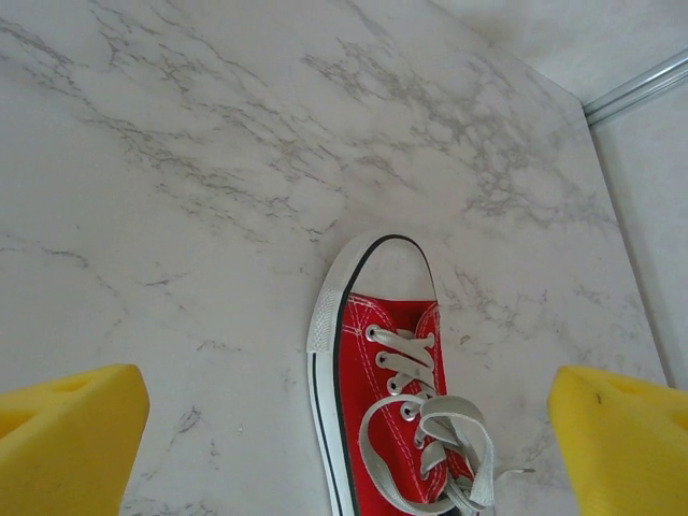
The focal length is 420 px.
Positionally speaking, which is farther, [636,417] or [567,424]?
[567,424]

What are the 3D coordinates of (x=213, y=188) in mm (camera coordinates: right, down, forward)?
(-78, -41, 253)

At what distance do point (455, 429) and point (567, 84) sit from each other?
652 mm

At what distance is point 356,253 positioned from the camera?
0.257 meters

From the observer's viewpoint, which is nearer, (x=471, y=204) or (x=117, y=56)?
(x=117, y=56)

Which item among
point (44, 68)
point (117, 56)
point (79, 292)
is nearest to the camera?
point (79, 292)

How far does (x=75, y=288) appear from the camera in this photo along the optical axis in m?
0.195

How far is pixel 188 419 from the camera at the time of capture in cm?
20.7

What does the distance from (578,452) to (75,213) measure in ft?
0.734

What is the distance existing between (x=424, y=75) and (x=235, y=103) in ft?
0.761

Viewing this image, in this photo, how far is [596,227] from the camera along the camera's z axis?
1.917 feet

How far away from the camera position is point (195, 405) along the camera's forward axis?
21.1 centimetres

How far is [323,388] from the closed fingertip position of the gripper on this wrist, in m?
0.149

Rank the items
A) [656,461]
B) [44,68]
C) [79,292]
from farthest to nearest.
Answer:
1. [44,68]
2. [79,292]
3. [656,461]

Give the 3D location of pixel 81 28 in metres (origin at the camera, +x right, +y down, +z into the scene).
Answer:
(-0.147, -0.128, 0.233)

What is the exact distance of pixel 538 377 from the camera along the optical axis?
392 millimetres

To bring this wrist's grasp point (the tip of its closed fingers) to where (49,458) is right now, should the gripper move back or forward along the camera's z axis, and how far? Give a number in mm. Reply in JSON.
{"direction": "back", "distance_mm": 29}

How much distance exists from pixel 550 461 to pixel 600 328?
205 millimetres

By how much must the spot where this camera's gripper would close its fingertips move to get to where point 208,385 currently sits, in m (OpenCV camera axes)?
(-0.071, 0.037, 0.122)

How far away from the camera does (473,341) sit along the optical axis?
35.3cm

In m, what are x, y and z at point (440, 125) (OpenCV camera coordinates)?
(0.098, -0.132, 0.422)

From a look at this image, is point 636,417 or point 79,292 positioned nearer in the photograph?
point 636,417

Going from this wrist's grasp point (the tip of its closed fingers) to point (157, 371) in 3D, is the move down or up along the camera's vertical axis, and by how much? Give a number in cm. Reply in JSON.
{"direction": "down", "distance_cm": 2.7}

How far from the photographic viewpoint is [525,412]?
0.366m

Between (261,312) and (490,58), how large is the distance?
47.5cm

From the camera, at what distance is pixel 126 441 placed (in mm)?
88

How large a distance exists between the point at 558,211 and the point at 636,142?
293 mm
